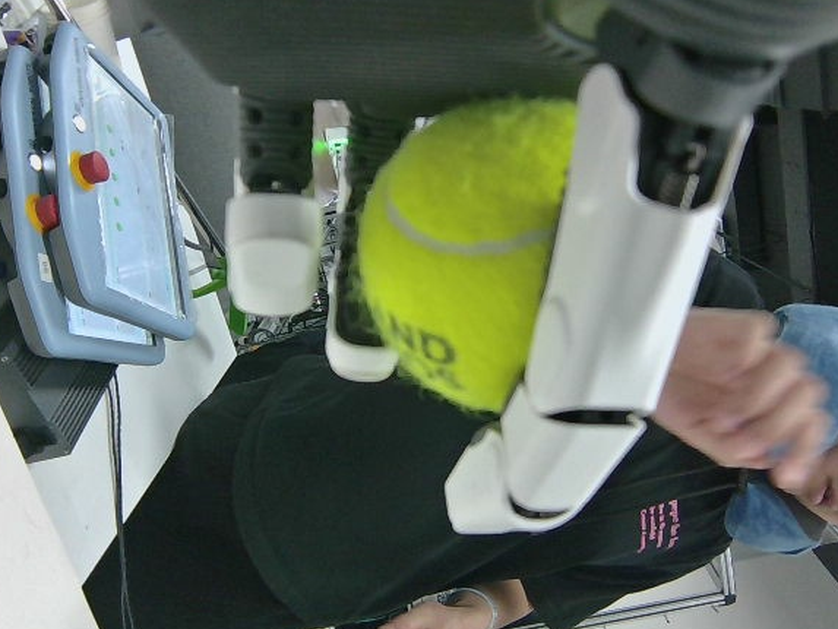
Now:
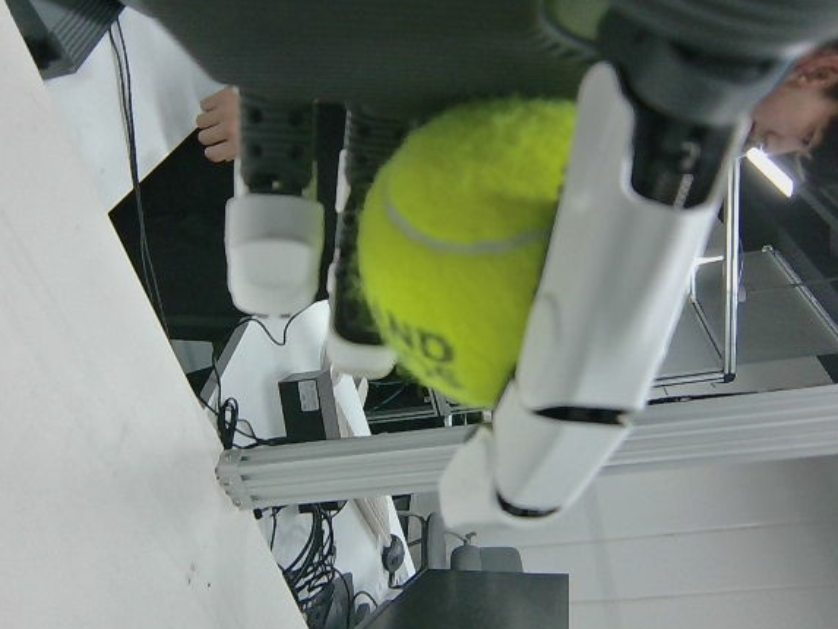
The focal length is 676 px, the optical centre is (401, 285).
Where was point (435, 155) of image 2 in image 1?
moved
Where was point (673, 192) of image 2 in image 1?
on the gripper
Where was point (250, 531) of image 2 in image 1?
out of view
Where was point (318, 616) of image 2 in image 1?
out of view
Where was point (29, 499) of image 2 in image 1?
out of view
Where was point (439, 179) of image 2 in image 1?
moved
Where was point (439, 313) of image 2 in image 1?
moved
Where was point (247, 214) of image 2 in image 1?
moved
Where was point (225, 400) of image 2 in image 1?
out of view
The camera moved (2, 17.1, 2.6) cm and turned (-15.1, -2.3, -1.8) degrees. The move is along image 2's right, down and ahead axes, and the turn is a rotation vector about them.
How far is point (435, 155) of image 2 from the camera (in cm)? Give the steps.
Same point in image 1: it moved, so can't triangulate
Estimated depth ~ 10.0 cm
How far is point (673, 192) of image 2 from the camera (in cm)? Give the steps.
Same point in image 1: it moves with the camera, so can't triangulate
Estimated depth ~ 7.3 cm
